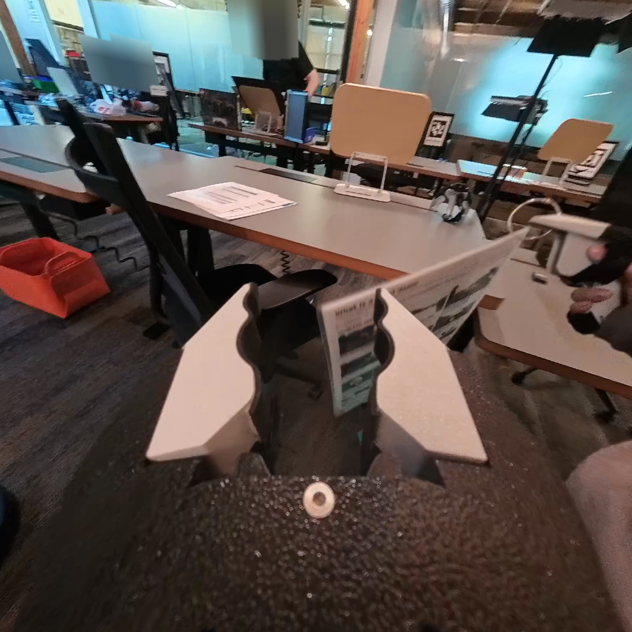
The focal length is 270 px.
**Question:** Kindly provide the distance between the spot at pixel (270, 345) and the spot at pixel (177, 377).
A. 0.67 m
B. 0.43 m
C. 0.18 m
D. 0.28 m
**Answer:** A

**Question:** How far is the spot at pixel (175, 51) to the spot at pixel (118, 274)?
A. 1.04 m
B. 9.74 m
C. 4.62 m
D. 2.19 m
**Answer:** C

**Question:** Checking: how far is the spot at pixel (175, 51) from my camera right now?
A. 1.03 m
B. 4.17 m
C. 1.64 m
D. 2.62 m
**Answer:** B

